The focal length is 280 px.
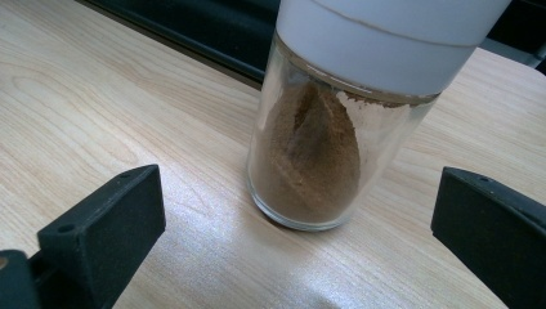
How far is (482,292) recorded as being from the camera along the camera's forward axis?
133mm

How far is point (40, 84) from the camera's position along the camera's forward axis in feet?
0.56

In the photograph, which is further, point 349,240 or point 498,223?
point 349,240

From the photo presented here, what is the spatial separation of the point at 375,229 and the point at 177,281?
0.10m

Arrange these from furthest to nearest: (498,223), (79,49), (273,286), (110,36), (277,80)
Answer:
(110,36) > (79,49) > (273,286) > (277,80) > (498,223)

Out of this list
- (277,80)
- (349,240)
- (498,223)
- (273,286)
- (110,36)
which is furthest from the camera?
(110,36)

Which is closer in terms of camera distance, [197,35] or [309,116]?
[309,116]

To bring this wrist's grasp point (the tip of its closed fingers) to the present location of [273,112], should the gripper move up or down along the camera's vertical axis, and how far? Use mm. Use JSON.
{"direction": "up", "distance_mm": 23}

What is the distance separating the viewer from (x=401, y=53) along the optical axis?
66 millimetres

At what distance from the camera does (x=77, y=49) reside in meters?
0.20

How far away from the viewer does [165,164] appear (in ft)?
0.48

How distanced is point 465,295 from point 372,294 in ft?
0.16

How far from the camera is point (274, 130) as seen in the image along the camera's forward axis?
0.10 m

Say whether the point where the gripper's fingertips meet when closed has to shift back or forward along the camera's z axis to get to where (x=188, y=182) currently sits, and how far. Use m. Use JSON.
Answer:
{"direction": "forward", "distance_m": 0.030}

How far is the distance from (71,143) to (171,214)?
69 mm

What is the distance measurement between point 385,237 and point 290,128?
3.43 inches

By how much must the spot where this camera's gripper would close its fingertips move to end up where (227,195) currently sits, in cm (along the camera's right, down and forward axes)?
(-3.2, 1.2, 2.9)

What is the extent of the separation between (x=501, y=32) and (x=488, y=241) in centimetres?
184.4

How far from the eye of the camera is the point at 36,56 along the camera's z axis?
189mm

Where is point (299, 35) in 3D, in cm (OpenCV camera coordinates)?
(0.8, -3.3, 7.6)

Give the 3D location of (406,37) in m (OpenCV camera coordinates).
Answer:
(0.031, -0.027, 0.064)

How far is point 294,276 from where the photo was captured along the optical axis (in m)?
0.12

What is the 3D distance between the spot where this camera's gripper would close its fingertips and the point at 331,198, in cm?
1.8

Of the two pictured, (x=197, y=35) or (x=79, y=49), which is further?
(x=197, y=35)

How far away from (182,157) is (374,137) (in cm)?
10.3

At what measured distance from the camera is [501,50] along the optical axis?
4.666 feet

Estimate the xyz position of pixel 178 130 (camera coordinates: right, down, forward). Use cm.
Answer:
(-5.6, -1.5, 16.6)
